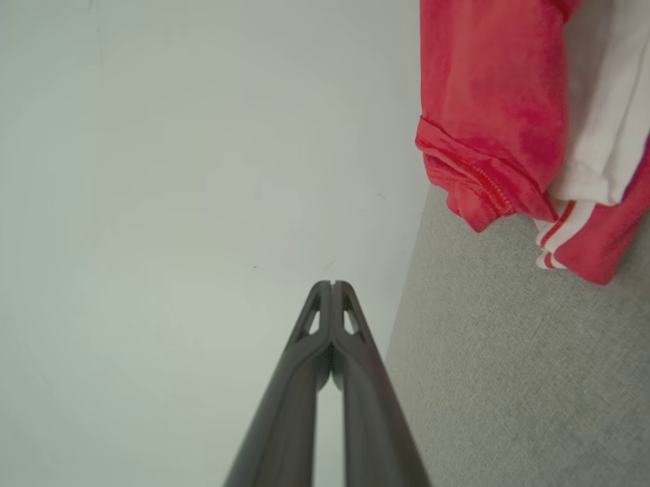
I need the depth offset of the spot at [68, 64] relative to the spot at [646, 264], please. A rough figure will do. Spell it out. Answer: eighteen inches
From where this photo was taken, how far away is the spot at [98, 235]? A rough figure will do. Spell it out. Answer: twenty-eight inches
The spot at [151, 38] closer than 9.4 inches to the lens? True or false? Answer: false
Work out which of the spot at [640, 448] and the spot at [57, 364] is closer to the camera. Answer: the spot at [640, 448]
